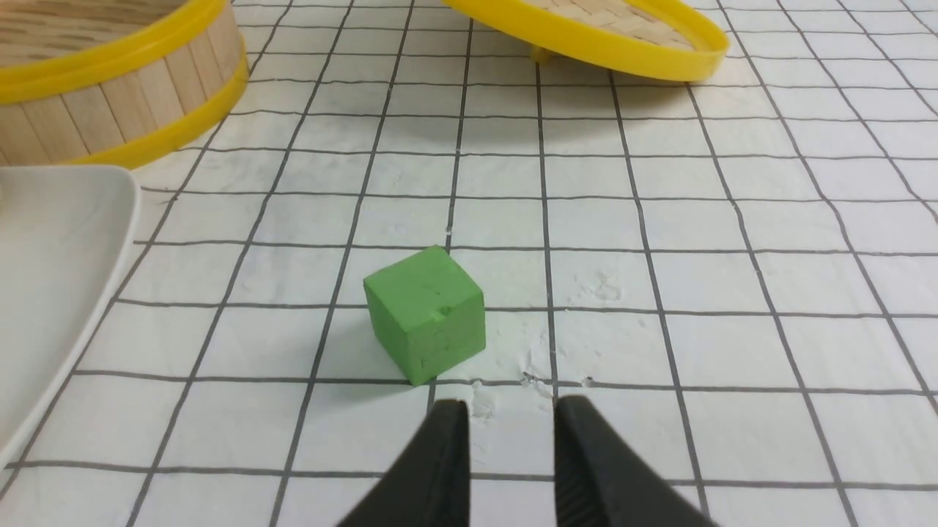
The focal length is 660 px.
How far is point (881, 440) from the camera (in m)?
0.240
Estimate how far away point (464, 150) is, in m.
0.380
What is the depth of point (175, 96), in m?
0.370
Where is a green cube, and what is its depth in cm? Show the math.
Pixel: (421, 291)
Endpoints: (399, 262), (457, 363)
Size in the image = sqrt((457 - 399)^2 + (363 - 262)^2) = 116 px
Real size: about 4.6 cm
Depth = focal length * real size / size in the image = 660 * 4.6 / 116 = 26.2 cm
